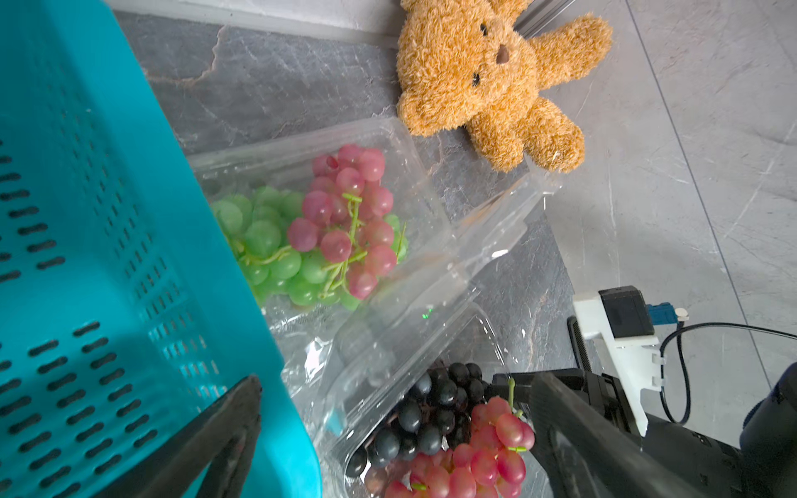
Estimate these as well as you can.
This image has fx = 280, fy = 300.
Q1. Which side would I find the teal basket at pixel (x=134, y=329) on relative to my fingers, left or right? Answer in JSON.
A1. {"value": "left"}

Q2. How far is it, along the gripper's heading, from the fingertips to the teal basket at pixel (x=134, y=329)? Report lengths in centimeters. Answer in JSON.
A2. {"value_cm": 5.3}

